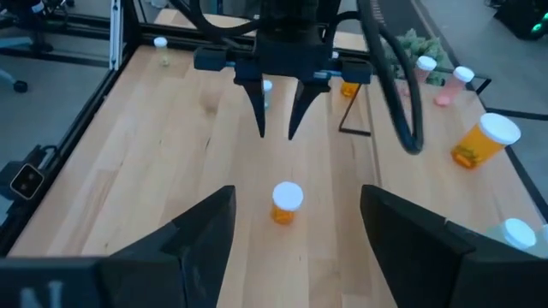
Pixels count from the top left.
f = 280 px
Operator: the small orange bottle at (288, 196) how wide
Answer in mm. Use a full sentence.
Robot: To fit around the small orange bottle at (288, 196), the fingers should spread 41 millimeters.
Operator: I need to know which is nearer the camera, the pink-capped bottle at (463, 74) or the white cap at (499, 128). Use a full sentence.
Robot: Weighing the pink-capped bottle at (463, 74) against the white cap at (499, 128) for camera distance, the nearer is the white cap.
